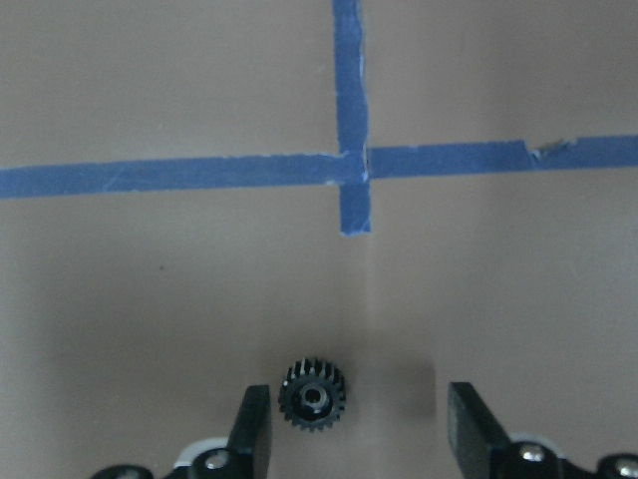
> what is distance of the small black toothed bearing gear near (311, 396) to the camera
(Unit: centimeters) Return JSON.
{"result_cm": 15.2}
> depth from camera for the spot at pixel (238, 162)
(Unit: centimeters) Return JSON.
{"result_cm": 14.8}
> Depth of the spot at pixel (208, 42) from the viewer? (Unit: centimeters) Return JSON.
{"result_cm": 14.3}
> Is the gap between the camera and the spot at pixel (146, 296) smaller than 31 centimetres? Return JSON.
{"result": true}
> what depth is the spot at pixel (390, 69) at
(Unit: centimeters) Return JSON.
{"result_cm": 14.4}
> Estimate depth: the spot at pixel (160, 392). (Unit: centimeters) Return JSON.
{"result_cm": 15.9}
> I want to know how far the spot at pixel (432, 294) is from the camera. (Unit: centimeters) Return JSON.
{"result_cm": 15.3}
